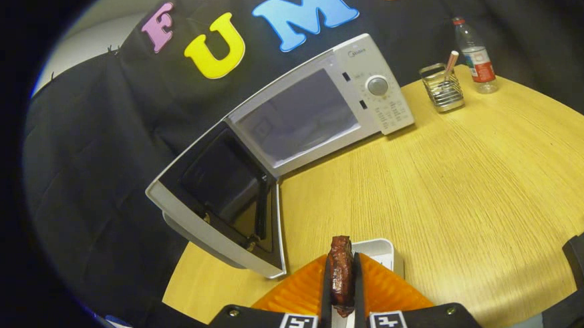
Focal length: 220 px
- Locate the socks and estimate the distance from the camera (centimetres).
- no socks visible
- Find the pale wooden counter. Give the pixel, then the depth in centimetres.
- (476, 190), 20.1 centimeters
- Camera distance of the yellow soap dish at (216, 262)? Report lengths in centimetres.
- not found
